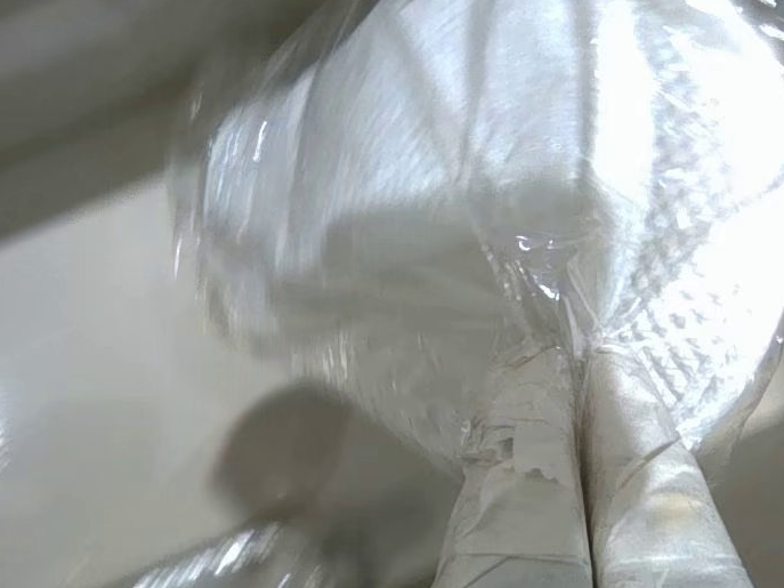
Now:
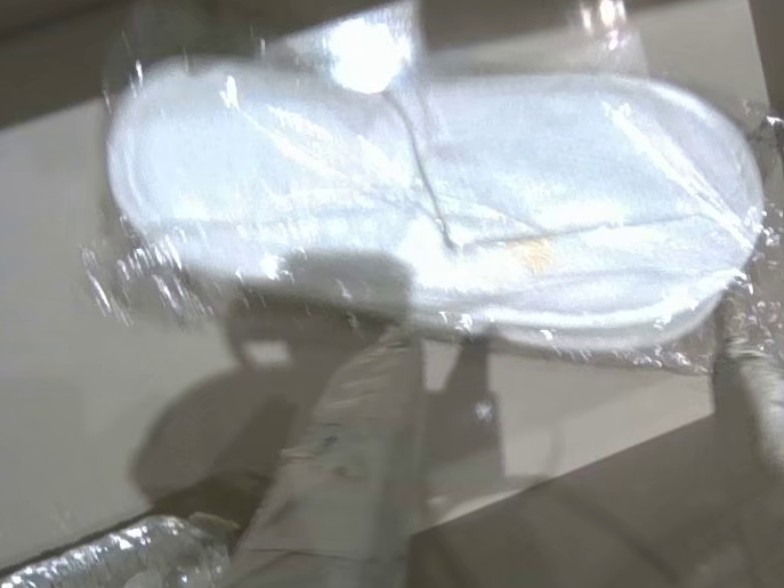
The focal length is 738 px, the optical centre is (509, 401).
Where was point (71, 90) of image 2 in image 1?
[154, 145]
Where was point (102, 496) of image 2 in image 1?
[191, 516]
